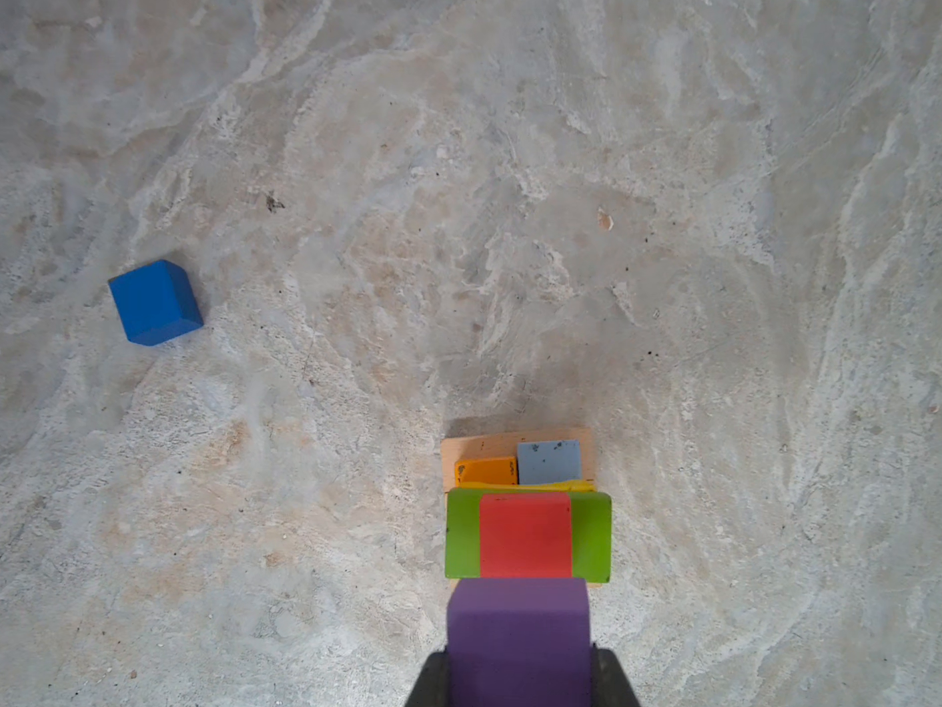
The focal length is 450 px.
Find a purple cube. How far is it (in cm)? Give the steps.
Pixel: (518, 622)
Edges: (450, 661), (590, 661)
Apparent size = 590 - 450 = 140 px
True size ~ 2.8 cm
Distance from the camera = focal length * true size / apparent size = 450 * 2.8 / 140 = 9.0 cm
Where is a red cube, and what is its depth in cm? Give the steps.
Pixel: (527, 522)
Edges: (480, 536), (571, 535)
Apparent size = sqrt((571 - 480)**2 + (536 - 535)**2) = 91 px
True size ~ 3.0 cm
Distance from the camera = focal length * true size / apparent size = 450 * 3.0 / 91 = 14.8 cm
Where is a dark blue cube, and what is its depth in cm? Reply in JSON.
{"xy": [153, 297], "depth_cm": 22.0}
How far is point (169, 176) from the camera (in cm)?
23.7
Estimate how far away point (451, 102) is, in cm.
24.2
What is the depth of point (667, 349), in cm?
24.1
